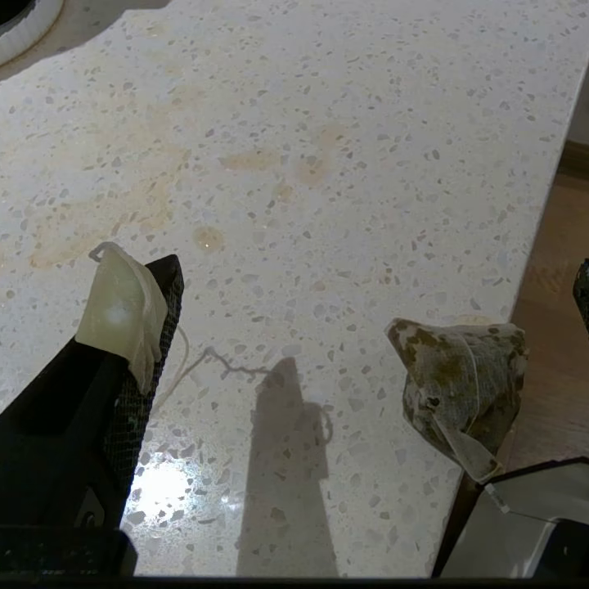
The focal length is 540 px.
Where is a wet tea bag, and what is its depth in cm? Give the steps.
Pixel: (464, 361)
Edge pixels: (403, 399), (519, 404)
Apparent span = √((519 - 403)² + (404 - 399)²) = 116 px
Real span ≈ 3.0 cm
Depth = focal length · real span / apparent span = 540 · 3.0 / 116 = 14.0 cm
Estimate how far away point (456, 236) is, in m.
0.18
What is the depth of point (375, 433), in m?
0.15
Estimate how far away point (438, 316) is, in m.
0.17
